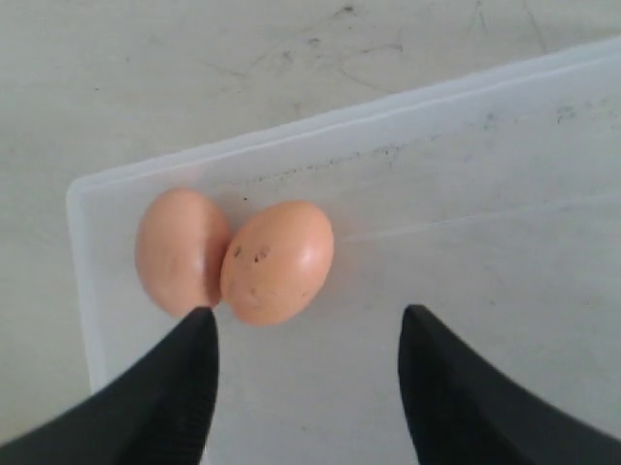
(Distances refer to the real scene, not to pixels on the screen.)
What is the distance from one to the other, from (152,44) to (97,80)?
4.1cm

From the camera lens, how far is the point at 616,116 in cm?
18.3

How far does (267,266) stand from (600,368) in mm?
130

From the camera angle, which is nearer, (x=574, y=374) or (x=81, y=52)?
(x=574, y=374)

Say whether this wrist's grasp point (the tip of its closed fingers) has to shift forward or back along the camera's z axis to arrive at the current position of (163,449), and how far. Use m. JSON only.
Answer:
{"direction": "back", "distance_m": 0.040}

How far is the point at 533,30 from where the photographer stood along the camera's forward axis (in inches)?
7.70

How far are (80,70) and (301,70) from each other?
0.138 m

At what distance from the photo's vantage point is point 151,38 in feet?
0.859

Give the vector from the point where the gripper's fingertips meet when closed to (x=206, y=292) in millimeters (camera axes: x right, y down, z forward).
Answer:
(-42, 1, 77)

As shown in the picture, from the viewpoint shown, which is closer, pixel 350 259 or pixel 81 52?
pixel 350 259

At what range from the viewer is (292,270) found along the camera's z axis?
17.9 centimetres

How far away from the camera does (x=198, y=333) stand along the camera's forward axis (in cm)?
10.1

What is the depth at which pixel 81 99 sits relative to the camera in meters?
0.277

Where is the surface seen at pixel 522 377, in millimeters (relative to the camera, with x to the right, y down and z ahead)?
(84, 65, 190)

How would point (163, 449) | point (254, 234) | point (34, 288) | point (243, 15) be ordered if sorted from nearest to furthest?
point (163, 449) → point (254, 234) → point (243, 15) → point (34, 288)

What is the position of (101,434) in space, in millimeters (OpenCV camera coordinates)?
(-29, 31, 68)

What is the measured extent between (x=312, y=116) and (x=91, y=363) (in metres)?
0.184

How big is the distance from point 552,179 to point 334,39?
0.114m

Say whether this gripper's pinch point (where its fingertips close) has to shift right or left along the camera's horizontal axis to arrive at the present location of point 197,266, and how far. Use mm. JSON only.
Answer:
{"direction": "left", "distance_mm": 45}

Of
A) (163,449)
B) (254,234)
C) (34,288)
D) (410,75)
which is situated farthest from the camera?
(34,288)

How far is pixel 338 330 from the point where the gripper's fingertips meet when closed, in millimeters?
101

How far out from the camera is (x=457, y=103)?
0.203 metres

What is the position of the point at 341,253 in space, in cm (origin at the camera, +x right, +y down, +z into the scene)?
(1.5, 1.9, 21.8)

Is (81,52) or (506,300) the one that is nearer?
(506,300)

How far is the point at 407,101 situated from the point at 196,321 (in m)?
0.144

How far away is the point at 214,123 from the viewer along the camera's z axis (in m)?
0.245

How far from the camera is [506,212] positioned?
194mm
